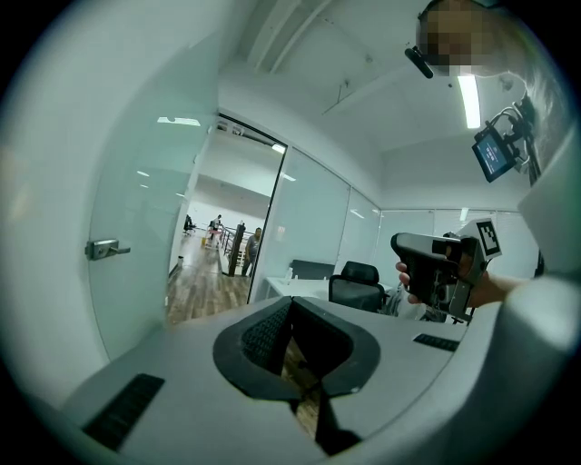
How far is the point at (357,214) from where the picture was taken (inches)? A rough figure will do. Roughly 88 in.
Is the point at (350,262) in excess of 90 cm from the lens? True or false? True
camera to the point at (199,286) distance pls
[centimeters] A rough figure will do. The point at (199,286) sits about 208 cm away.
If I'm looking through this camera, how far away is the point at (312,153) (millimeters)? Depth: 1654 mm.
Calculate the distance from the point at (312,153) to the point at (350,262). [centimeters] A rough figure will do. 143 cm or so.
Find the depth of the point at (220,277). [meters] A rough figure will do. It's roughly 2.77 m from the lens.
